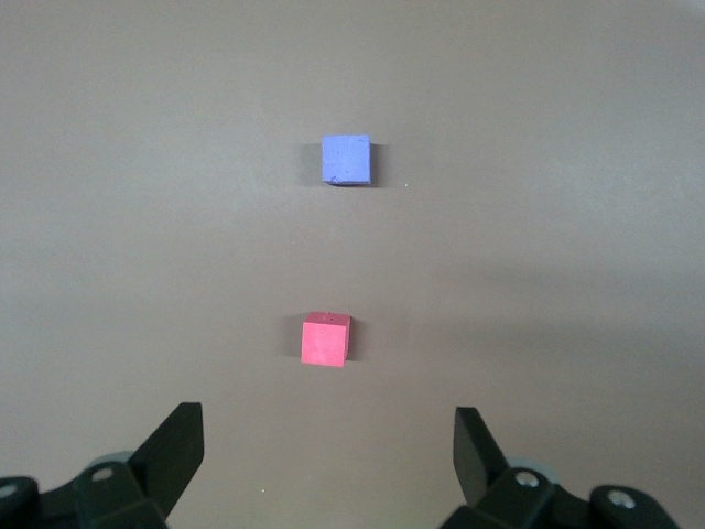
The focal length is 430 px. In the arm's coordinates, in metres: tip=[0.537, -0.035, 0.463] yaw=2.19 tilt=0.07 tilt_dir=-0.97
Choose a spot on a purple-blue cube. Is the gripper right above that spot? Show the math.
Purple-blue cube: at (347, 160)
Where the gripper would land: (372, 283)
Gap right in the image ≈ -0.027 m
Gap up in the image ≈ 0.169 m
Image right, in the arm's axes = (cos(yaw), sin(yaw)) = (cos(2.19), sin(2.19)) = (-0.580, 0.814)
Image up, in the arm's axes = (-sin(yaw), cos(yaw)) = (-0.814, -0.580)
Move = gap right · image right + gap up · image up = -0.027 · (-0.580, 0.814) + 0.169 · (-0.814, -0.580) = (-0.122, -0.120) m
Goal = tip + move = (0.537, -0.035) + (-0.122, -0.120) = (0.415, -0.155) m
Distance to move = √((-0.122)² + (-0.120)²) = 0.171 m
Lined up (within 0.02 m)? 0.171 ≥ 0.02, so no
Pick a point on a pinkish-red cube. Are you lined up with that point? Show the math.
Pinkish-red cube: at (325, 339)
Where the gripper would land: (372, 283)
Gap right in the image ≈ -0.064 m
Gap up in the image ≈ -0.070 m
Image right, in the arm's axes = (cos(yaw), sin(yaw)) = (cos(2.19), sin(2.19)) = (-0.580, 0.814)
Image up, in the arm's axes = (-sin(yaw), cos(yaw)) = (-0.814, -0.580)
Move = gap right · image right + gap up · image up = -0.064 · (-0.580, 0.814) + (-0.070) · (-0.814, -0.580) = (0.094, -0.011) m
Goal = tip + move = (0.537, -0.035) + (0.094, -0.011) = (0.631, -0.046) m
Distance to move = √(0.094² + (-0.011)²) = 0.095 m
Lined up (within 0.02 m)? 0.095 ≥ 0.02, so no
